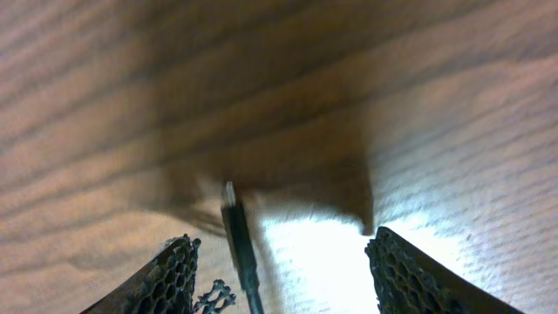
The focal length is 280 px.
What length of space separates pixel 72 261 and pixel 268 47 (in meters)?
0.124

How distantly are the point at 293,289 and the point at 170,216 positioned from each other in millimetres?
57

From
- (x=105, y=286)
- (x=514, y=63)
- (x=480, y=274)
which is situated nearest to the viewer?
(x=514, y=63)

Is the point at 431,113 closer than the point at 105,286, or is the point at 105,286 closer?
the point at 431,113

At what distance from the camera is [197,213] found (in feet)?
0.358

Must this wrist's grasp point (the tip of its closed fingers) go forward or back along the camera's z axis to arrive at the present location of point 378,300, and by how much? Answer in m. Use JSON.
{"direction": "back", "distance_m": 0.020}

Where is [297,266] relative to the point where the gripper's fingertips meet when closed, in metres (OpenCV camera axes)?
(0.009, 0.009, 0.017)

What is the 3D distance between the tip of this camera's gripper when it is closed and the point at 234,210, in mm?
24

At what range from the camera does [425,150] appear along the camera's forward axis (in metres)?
0.093

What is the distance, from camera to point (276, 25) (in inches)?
3.39

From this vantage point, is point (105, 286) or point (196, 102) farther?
point (105, 286)

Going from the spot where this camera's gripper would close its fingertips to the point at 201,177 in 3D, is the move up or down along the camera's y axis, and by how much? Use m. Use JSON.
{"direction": "up", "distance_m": 0.027}

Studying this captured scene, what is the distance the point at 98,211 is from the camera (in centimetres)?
11.4

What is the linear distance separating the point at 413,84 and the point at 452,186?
3.8 cm

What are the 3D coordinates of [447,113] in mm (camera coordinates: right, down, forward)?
(54, -13, 89)

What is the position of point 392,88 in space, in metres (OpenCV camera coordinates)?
(0.036, -0.021, 0.088)

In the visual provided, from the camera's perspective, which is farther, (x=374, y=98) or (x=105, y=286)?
(x=105, y=286)

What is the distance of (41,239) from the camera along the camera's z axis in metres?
0.121

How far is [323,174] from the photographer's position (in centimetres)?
9.9

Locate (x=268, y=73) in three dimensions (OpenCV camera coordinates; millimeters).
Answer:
(-2, -26, 91)

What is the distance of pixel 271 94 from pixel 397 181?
5.2cm

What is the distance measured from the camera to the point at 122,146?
104mm

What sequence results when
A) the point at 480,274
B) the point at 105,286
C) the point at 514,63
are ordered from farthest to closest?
the point at 105,286, the point at 480,274, the point at 514,63

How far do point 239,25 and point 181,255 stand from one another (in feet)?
0.237

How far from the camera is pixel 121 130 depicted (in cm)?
10.2

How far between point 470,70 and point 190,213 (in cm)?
10.6

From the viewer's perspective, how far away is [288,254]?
0.110 meters
